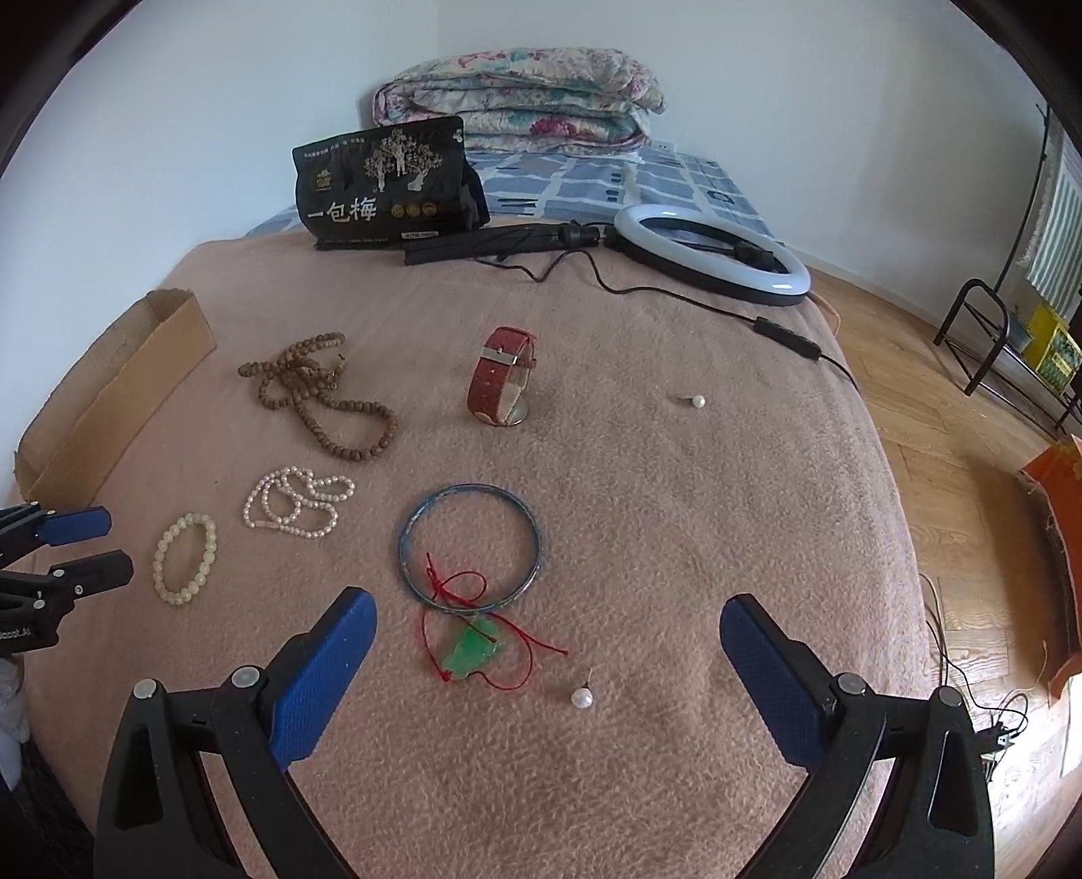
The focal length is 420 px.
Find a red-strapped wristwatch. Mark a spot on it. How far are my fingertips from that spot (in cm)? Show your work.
Where the fingertips would meet: at (547, 584), depth: about 12.9 cm
Red-strapped wristwatch: at (498, 401), depth: about 21.4 cm
Ahead = object depth - fingertip depth = 21.4 - 12.9 = 8.5 cm
Right of the fingertips: about -2.5 cm
Down from the fingertips: about -7.2 cm
Distance = sqrt(ahead^2 + right^2 + down^2) = sqrt(8.5^2 + (-2.5)^2 + (-7.2)^2) = 11.4 cm
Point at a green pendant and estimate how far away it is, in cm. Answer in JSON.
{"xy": [479, 642], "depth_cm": 17.2}
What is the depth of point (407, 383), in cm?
27.0
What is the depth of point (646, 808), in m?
0.127
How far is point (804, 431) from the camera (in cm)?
25.5
